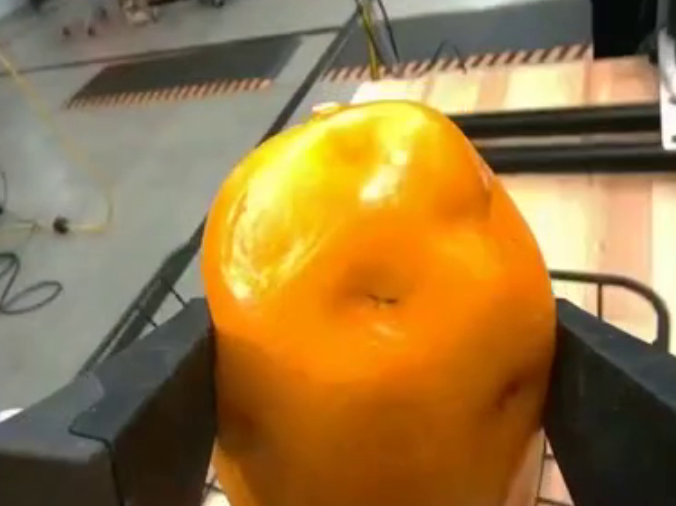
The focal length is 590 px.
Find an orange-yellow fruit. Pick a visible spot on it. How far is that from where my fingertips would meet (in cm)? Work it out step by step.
Where the fingertips would meet: pixel (379, 322), depth: about 11.0 cm
Orange-yellow fruit: pixel (378, 277), depth: about 8.4 cm
Forward = object depth - fingertip depth = 8.4 - 11.0 = -2.6 cm
Right of the fingertips: about -0.2 cm
Down from the fingertips: about -1.1 cm
Distance = sqrt(forward^2 + right^2 + down^2) = sqrt((-2.6)^2 + (-0.2)^2 + (-1.1)^2) = 2.8 cm
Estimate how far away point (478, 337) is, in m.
0.083
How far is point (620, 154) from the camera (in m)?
0.472
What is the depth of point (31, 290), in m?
2.168
